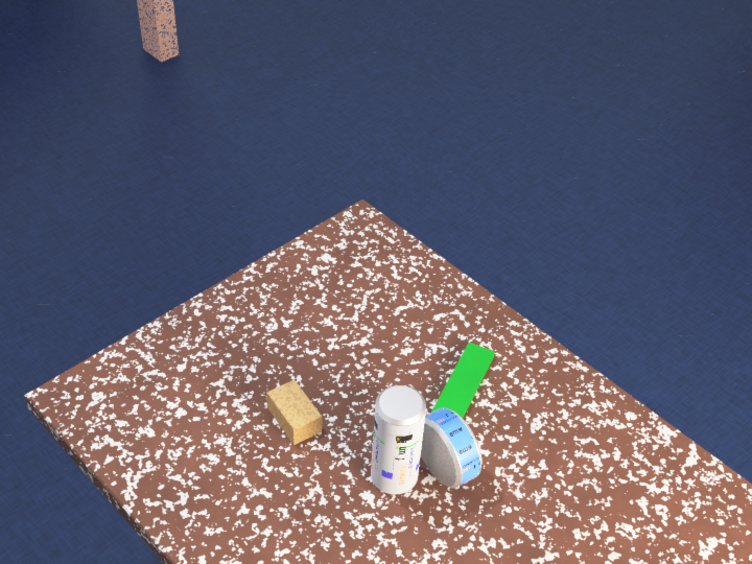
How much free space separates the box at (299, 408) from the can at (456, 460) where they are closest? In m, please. 0.109
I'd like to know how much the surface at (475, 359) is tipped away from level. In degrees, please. 0
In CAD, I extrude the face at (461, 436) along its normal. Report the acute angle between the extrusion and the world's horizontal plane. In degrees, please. 68
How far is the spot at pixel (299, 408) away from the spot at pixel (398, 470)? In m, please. 0.148
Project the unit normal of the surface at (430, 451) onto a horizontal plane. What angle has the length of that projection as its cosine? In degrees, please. 0
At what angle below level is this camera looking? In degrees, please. 45
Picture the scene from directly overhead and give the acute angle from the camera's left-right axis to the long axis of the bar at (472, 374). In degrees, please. 65
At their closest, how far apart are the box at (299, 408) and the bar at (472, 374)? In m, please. 0.125
